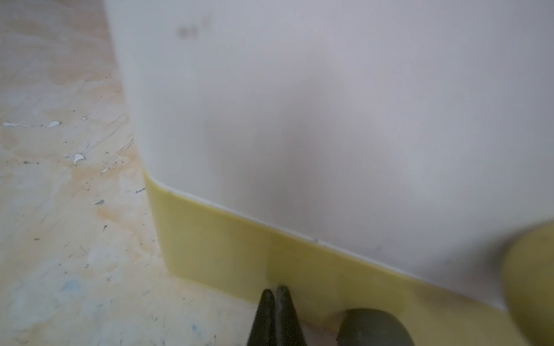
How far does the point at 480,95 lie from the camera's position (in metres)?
0.040

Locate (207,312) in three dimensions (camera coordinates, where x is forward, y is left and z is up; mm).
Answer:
(110, 35, -65)

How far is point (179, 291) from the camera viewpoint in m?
0.112

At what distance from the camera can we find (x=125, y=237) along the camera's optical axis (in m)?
0.120

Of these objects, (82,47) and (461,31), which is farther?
(82,47)

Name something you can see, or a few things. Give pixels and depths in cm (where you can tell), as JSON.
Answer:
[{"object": "yellow bottom drawer", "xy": [225, 254]}, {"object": "grey knob", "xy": [376, 344], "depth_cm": 8.6}]

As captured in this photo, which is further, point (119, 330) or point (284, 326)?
point (119, 330)

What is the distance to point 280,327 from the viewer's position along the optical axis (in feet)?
0.234

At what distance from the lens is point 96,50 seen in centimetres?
21.8

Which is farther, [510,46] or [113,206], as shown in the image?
[113,206]

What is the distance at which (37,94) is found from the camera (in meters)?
0.163

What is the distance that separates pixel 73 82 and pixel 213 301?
200 mm

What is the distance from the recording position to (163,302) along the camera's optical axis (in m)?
0.107

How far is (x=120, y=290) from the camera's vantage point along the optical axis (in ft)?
0.346

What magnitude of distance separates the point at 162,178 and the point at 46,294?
3.40 inches

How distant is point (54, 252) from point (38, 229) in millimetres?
16

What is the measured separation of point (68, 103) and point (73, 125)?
25mm

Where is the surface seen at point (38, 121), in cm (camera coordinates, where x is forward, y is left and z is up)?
(14.9, 16.3, 3.2)
